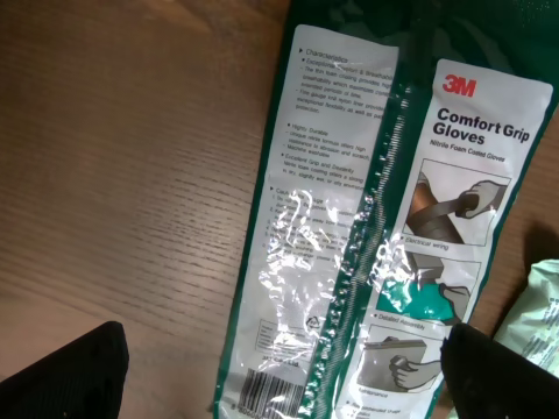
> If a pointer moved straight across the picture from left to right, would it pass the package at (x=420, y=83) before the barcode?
no
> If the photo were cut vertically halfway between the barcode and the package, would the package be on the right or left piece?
right
